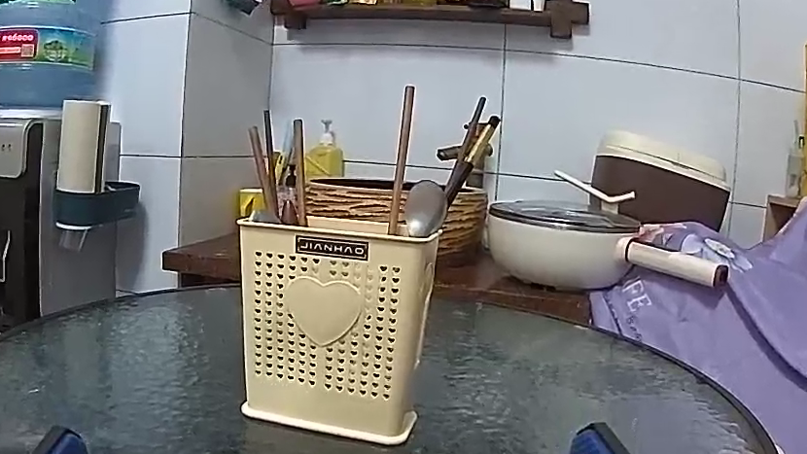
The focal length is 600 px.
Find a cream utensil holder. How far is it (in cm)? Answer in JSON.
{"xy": [333, 292], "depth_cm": 42.4}
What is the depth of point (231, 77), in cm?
134.5
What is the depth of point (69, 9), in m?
1.041
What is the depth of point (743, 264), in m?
0.807
